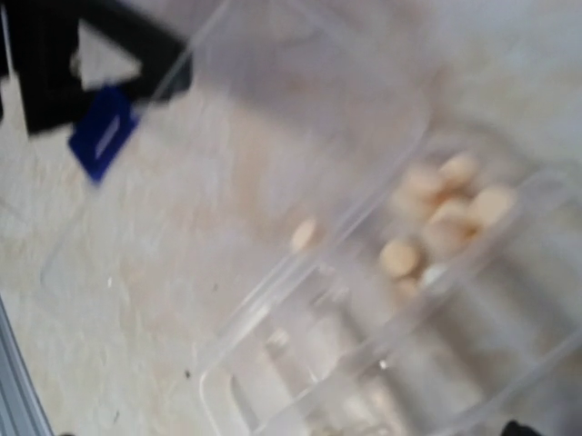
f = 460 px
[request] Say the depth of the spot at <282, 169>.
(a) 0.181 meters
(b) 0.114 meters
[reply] (a)
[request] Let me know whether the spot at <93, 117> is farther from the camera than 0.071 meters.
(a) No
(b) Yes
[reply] (b)
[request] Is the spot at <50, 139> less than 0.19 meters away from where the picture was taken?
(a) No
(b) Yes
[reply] (a)
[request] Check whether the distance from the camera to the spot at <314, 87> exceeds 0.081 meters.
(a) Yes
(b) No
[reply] (a)
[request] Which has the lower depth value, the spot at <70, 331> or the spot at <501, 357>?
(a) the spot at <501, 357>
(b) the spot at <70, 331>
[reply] (a)
